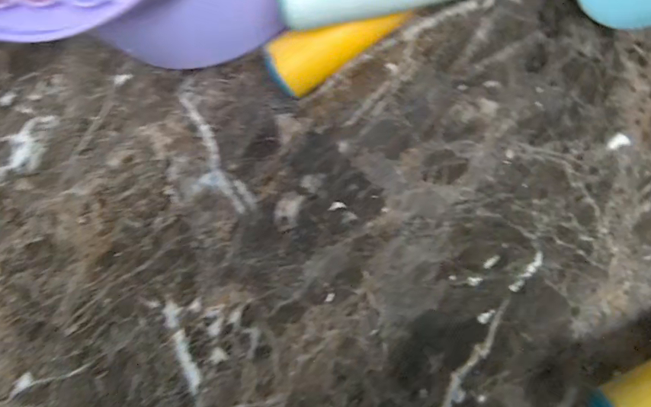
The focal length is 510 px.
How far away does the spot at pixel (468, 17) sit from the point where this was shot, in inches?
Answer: Approximately 8.5 inches
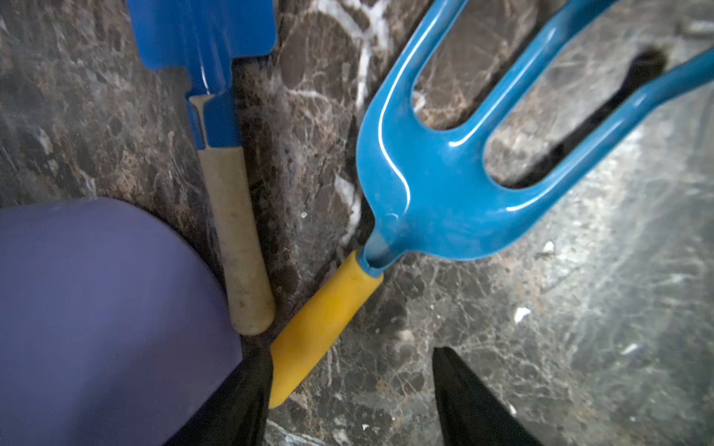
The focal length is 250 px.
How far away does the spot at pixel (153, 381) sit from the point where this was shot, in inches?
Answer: Approximately 3.9 inches
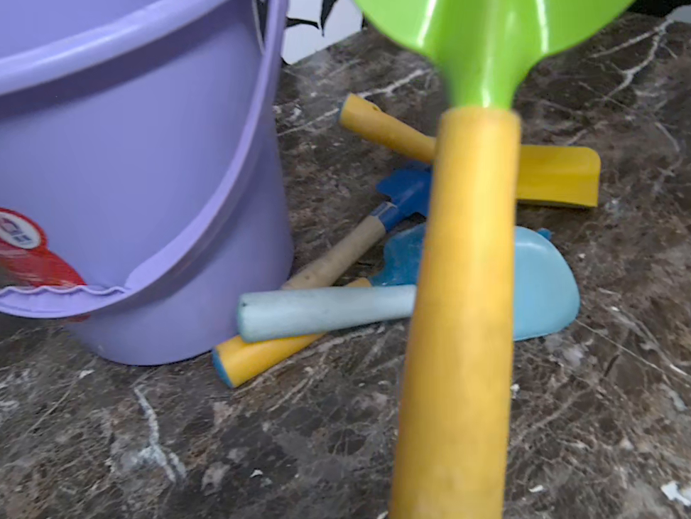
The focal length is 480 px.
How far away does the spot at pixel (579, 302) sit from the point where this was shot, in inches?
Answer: Approximately 11.1 inches
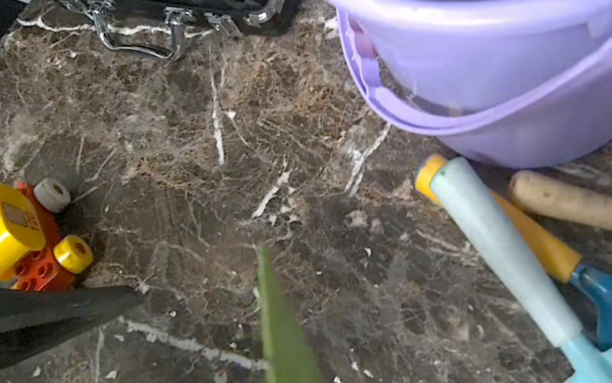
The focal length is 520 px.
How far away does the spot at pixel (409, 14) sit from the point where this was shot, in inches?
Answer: Approximately 6.7 inches
